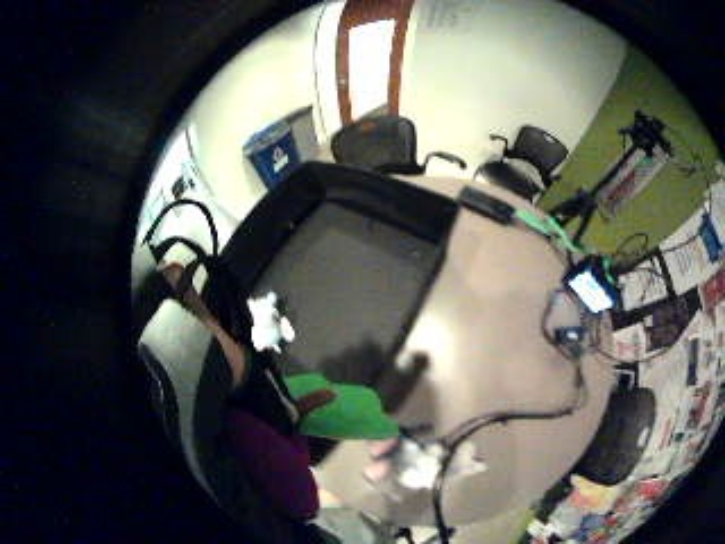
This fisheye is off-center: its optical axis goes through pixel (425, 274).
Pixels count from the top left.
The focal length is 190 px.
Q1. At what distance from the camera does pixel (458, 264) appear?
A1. approximately 389 millimetres

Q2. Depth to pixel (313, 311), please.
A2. approximately 295 millimetres

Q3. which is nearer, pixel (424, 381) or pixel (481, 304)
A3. pixel (424, 381)

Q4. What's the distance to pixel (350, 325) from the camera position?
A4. approximately 295 millimetres

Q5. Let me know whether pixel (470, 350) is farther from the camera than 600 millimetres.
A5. no

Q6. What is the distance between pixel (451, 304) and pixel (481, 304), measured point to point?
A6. approximately 60 millimetres

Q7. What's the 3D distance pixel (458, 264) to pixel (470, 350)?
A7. approximately 177 millimetres

